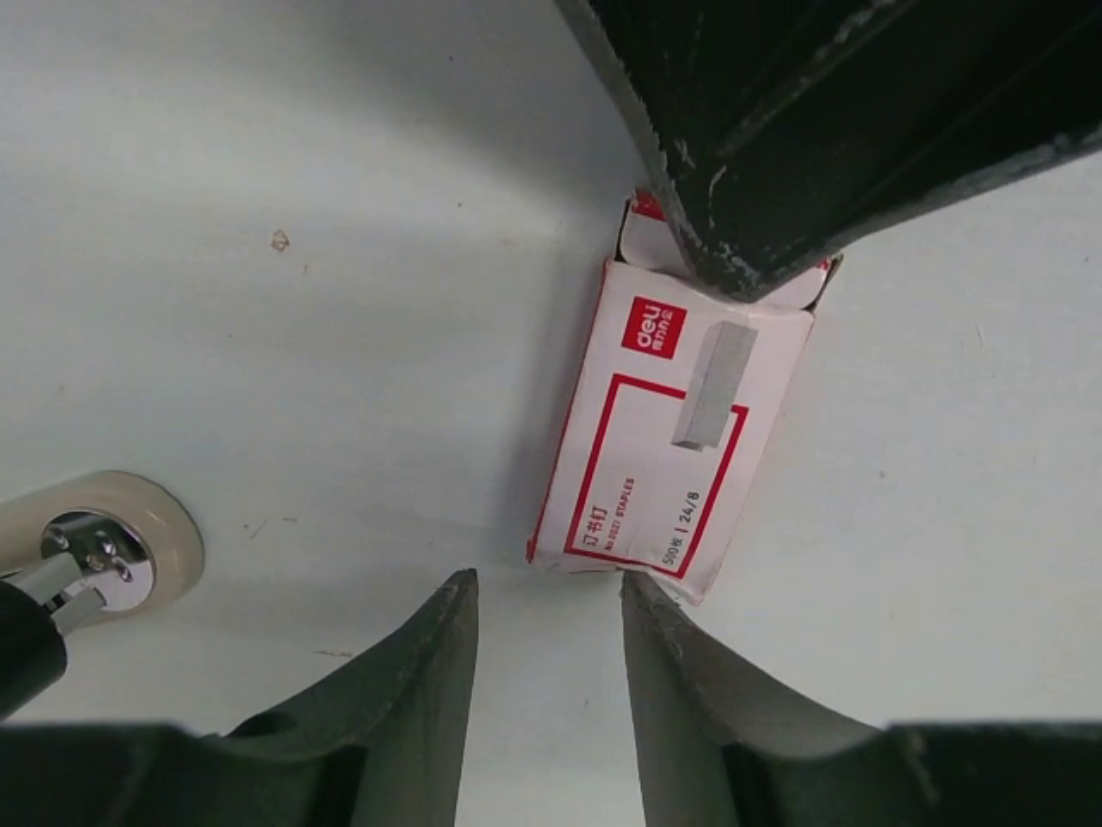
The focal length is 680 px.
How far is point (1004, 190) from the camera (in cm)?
11.3
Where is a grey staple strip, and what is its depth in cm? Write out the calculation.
Position in the image: (729, 343)
Edges: (693, 449), (735, 323)
Apparent size = √((735 − 693)² + (449 − 323)²) = 133 px
Real size ≈ 2.5 cm
Distance = focal length × real size ÷ apparent size = 680 × 2.5 ÷ 133 = 12.8 cm
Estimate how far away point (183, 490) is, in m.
0.161
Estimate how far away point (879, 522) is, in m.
0.143
